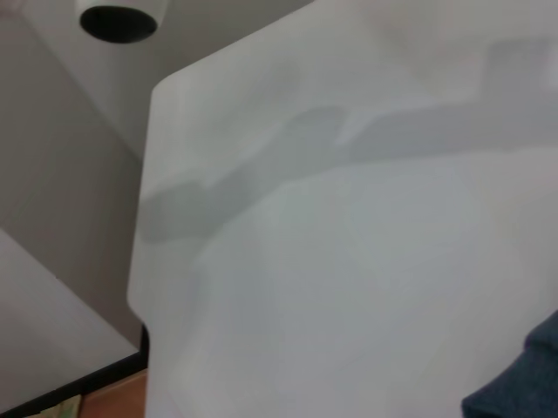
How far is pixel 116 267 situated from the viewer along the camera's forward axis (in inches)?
51.99

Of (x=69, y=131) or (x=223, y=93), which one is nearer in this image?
(x=223, y=93)

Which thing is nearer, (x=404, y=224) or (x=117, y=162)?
(x=404, y=224)

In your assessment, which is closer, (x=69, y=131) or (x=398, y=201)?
(x=398, y=201)

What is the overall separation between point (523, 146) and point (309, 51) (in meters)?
0.261

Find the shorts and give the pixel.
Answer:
(522, 384)

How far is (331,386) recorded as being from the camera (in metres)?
0.269

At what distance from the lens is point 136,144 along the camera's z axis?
1.559 m

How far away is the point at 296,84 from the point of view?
0.490 meters

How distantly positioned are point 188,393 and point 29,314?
0.968m

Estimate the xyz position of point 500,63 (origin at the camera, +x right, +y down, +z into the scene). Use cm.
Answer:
(15.0, -10.3, 37.1)

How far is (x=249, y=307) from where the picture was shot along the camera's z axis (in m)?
0.334

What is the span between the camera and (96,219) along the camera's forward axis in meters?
1.309

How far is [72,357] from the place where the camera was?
1.257 meters

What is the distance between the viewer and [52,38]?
4.258 ft

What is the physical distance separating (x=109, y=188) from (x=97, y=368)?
0.464 meters

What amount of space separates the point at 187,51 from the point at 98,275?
603 mm

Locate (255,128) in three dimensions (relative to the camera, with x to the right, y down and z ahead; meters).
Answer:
(-0.026, -0.074, 0.473)
